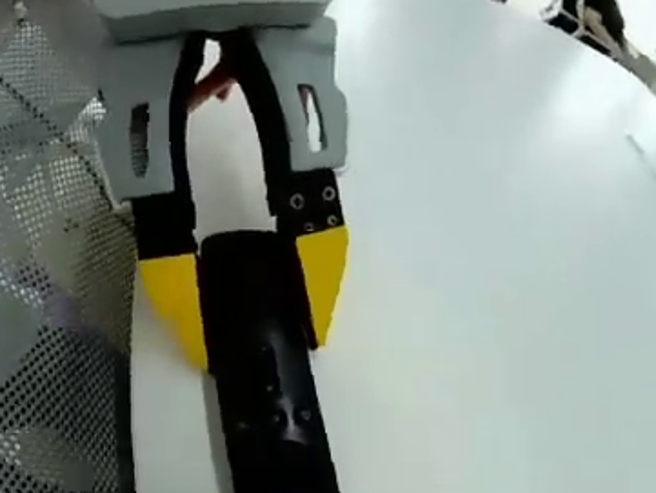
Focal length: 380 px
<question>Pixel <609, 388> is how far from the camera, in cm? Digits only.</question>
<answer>17.7</answer>
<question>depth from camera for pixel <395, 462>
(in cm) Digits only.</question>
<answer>13.7</answer>
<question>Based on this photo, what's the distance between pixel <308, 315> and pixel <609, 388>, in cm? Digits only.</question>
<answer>19.2</answer>
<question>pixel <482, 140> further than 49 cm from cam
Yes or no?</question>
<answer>No</answer>
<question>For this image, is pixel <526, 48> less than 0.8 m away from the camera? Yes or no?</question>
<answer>Yes</answer>
